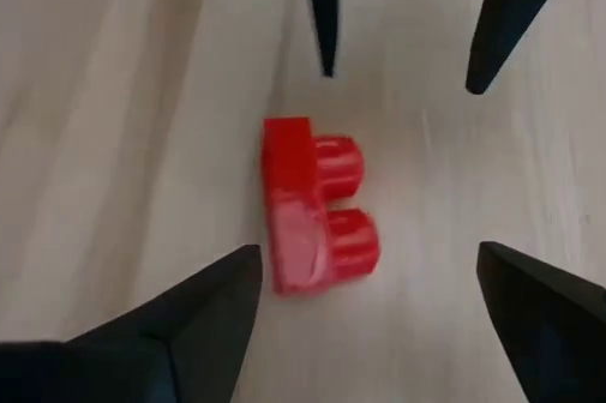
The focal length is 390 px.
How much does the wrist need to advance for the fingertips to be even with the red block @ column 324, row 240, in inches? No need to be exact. ~1 inch.
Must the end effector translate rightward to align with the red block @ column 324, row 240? No.
